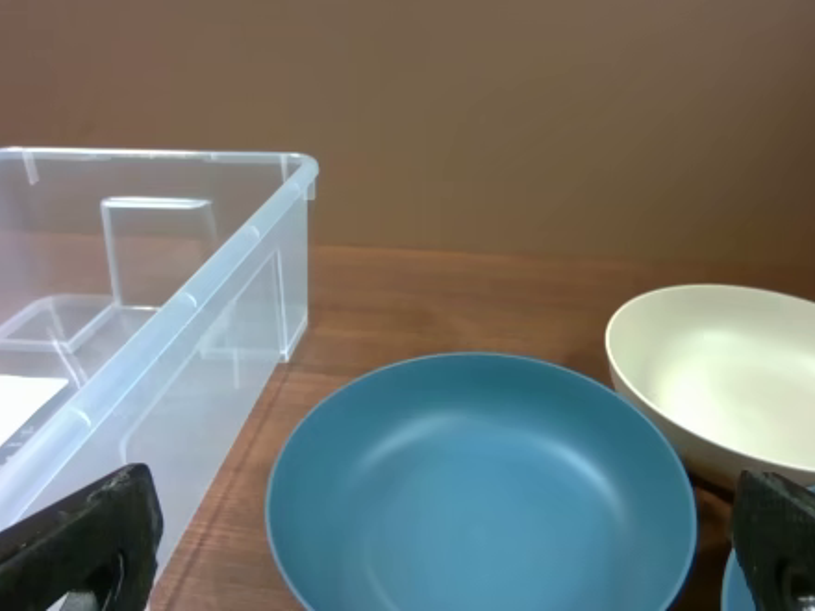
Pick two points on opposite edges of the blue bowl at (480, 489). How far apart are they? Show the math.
Physical span: about 19.4 cm
Edge pixels: (269, 482), (688, 482)
Apparent span = 688 - 269 = 419 px
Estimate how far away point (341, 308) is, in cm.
50.5
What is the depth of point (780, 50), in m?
0.517
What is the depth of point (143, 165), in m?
0.434
